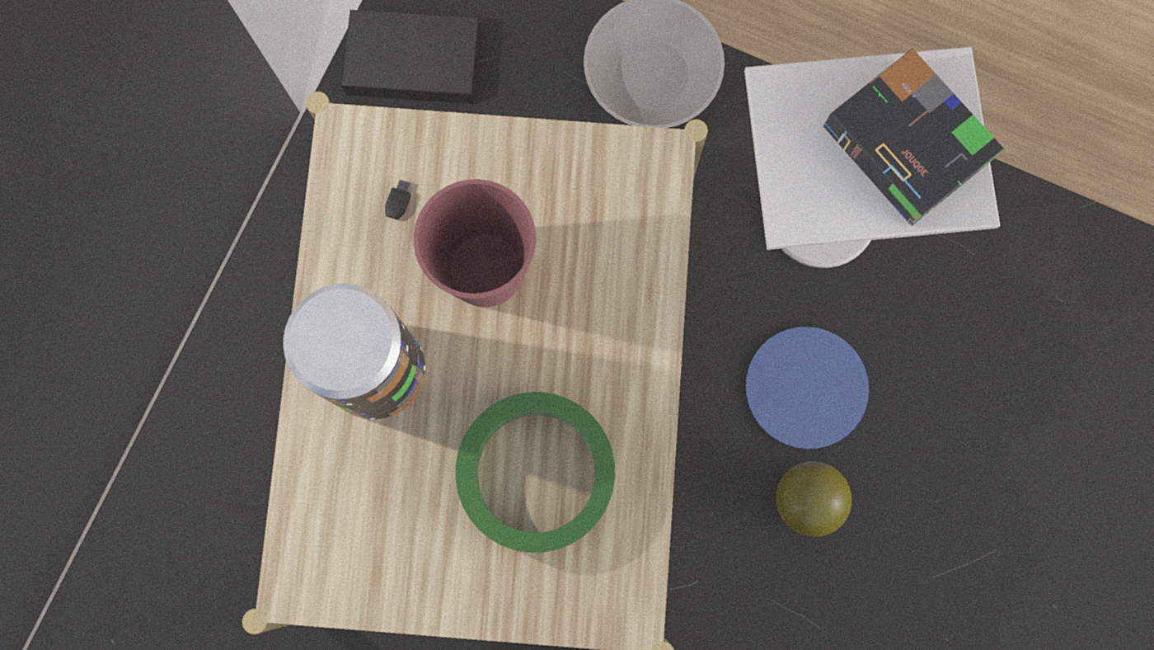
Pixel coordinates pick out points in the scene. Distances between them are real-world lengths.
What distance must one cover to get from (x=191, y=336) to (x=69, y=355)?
0.68 meters

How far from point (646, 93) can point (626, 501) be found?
1.257 ft

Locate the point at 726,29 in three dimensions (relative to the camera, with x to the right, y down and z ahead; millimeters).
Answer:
(178, -352, 1477)

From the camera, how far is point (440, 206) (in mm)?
761

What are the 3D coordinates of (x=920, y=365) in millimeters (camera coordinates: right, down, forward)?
(275, 33, 993)

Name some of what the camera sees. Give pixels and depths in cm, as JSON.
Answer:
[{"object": "ball", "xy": [813, 499], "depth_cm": 91.9}, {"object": "bowl", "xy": [654, 63], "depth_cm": 103.5}]

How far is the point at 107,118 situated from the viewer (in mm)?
1427

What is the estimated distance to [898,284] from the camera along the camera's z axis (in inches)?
39.57

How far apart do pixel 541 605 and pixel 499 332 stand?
0.586 ft

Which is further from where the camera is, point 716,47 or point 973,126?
point 716,47

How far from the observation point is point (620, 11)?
3.333 ft

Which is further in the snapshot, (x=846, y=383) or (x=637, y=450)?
(x=846, y=383)

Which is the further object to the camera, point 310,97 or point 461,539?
point 310,97

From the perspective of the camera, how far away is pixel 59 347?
155.5 cm

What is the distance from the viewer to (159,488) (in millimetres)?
978

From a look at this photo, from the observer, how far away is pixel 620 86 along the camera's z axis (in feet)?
3.38

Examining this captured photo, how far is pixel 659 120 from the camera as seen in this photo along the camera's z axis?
1014 mm

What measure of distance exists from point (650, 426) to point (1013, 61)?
687mm
